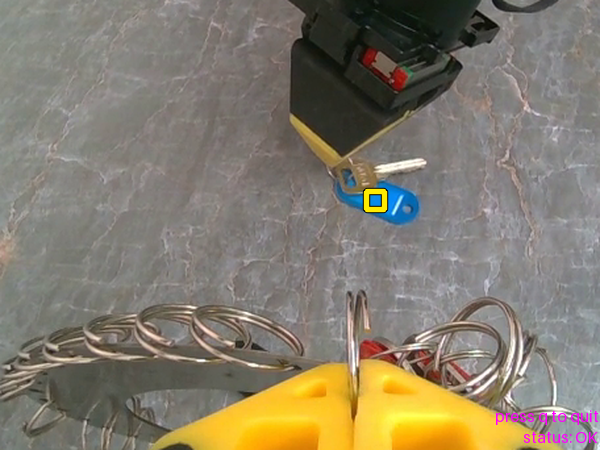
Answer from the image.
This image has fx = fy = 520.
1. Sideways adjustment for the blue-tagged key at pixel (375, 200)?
Right: 1.2 cm.
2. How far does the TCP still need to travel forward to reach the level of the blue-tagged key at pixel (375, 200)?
18.3 cm.
